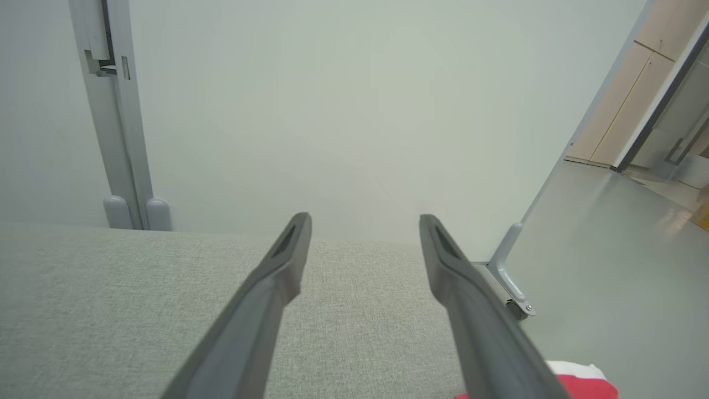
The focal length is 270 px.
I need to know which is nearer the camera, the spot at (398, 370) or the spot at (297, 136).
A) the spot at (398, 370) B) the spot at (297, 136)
A
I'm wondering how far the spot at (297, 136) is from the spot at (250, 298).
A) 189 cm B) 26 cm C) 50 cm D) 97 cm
C
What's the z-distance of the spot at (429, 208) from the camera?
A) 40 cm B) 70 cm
B
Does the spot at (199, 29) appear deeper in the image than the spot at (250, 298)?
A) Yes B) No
A
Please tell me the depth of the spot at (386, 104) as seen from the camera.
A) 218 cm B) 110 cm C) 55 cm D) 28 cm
C
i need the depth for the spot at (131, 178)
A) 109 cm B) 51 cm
B
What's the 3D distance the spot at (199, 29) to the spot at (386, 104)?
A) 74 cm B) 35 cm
B
